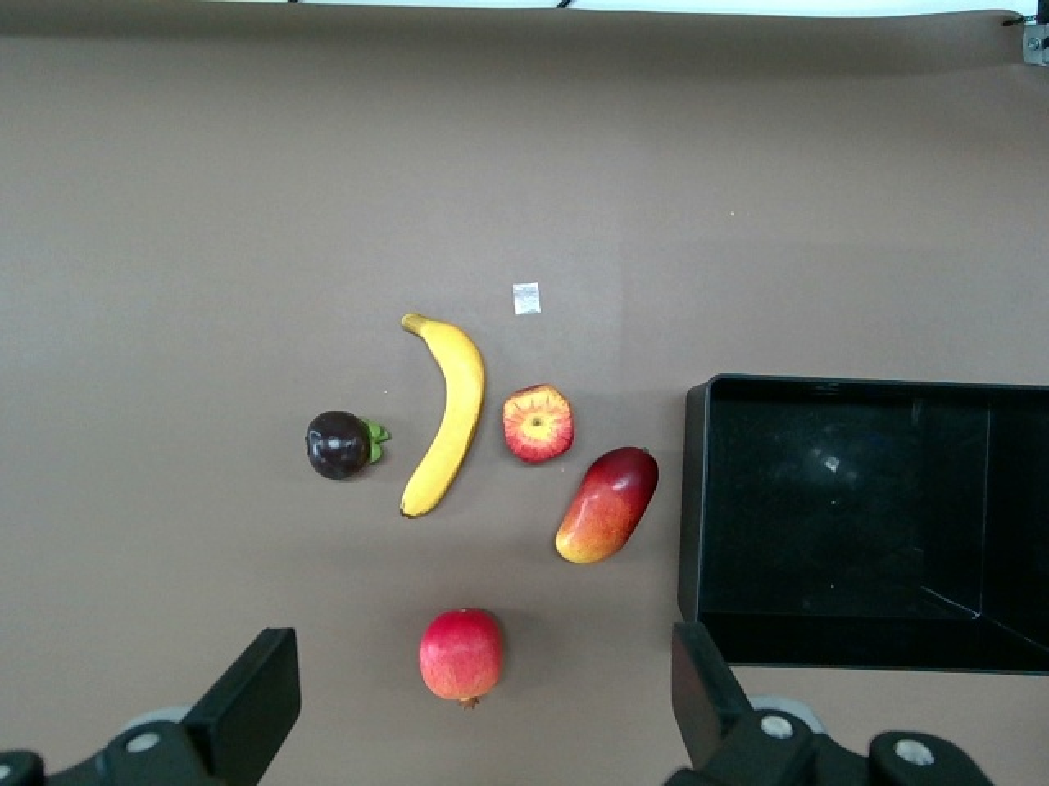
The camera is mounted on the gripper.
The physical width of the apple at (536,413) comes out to 60mm.
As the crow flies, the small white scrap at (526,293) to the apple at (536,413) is 127mm.
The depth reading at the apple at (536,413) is 555mm.
